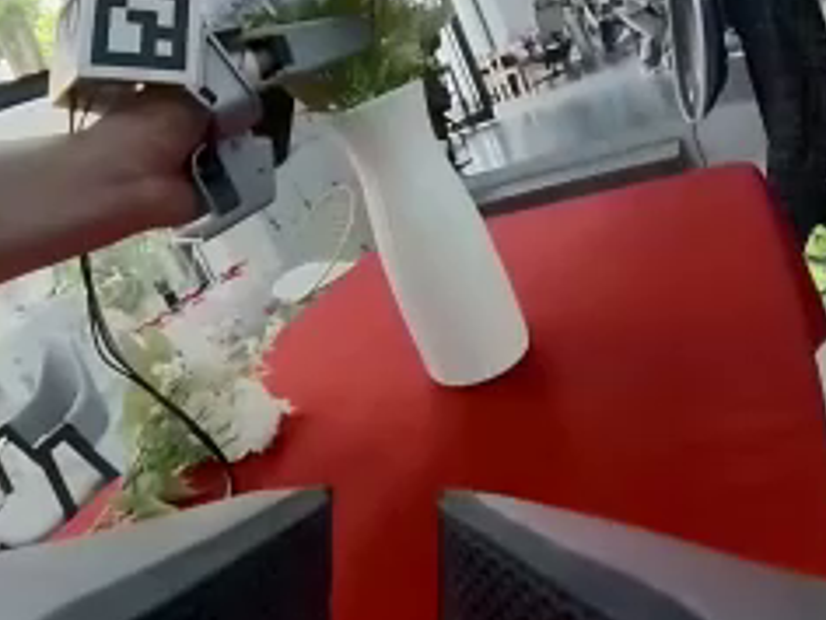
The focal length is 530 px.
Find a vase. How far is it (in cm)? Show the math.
Pixel: (439, 253)
Endpoints: (381, 258), (478, 218)
Size in the image = √((478 − 381)² + (258 − 218)²) = 105 px
Real size ≈ 7.9 cm
Distance from the camera = focal length × real size ÷ size in the image = 530 × 7.9 ÷ 105 = 39.9 cm
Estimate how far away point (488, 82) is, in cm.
627.2
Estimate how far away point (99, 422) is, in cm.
134.7
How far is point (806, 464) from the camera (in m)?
0.22
